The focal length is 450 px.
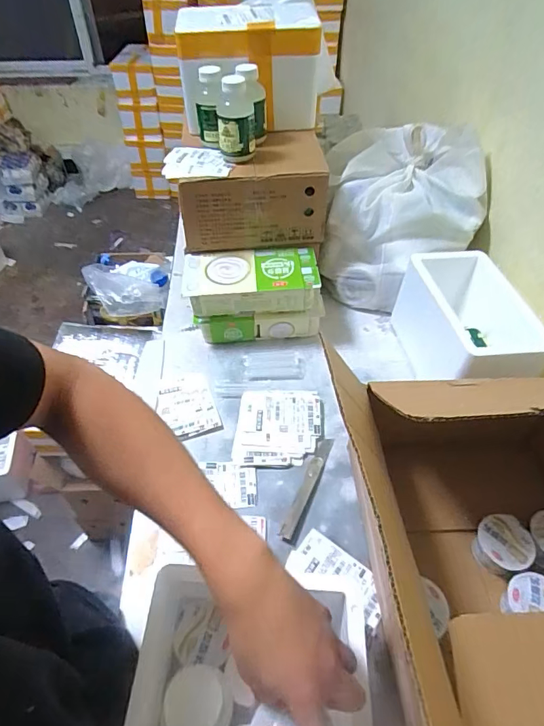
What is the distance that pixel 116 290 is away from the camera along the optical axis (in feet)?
3.383

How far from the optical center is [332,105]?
2038 mm

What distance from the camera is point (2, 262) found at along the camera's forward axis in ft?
7.213

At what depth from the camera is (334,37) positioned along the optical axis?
1995mm

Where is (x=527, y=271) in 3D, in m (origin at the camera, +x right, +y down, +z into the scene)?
(0.473, -0.170, 0.838)

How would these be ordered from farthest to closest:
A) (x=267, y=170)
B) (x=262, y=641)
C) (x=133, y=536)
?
1. (x=267, y=170)
2. (x=133, y=536)
3. (x=262, y=641)

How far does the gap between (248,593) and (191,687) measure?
7.75 inches

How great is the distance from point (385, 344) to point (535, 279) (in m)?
0.285

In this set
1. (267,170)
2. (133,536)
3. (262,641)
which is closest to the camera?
(262,641)

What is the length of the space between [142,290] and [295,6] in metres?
0.644

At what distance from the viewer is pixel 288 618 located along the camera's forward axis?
346mm

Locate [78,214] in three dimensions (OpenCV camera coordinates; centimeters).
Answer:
(-108.3, -83.6, 247.5)

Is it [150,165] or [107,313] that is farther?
[150,165]

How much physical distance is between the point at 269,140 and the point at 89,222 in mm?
1934

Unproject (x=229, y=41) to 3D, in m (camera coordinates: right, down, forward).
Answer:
(-0.074, -0.563, 0.765)

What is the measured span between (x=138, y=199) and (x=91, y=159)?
0.328 m

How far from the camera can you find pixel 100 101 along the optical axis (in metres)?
2.396

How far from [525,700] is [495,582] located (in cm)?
19.7

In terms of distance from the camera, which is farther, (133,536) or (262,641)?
(133,536)

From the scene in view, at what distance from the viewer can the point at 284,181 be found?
0.759 m

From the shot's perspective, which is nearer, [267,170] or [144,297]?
[267,170]

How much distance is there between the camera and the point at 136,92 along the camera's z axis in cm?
225.8

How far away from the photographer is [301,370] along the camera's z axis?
2.755 ft
